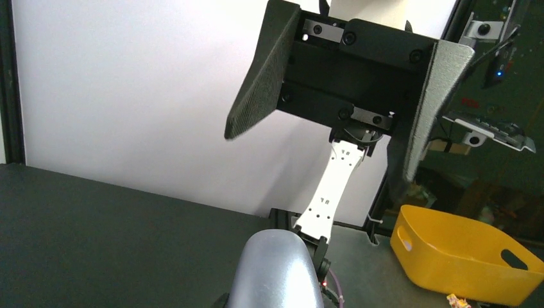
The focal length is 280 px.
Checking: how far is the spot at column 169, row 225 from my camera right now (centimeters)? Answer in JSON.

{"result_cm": 64.6}

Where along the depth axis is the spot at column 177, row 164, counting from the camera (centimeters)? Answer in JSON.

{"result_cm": 75.2}

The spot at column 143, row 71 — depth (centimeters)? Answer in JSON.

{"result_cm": 67.0}

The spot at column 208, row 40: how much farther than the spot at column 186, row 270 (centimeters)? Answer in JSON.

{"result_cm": 10.8}

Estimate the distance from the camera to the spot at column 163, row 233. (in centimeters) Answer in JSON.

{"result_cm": 61.7}

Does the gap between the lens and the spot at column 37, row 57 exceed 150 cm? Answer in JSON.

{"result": false}

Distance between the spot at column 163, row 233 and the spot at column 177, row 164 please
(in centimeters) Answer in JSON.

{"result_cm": 20.2}

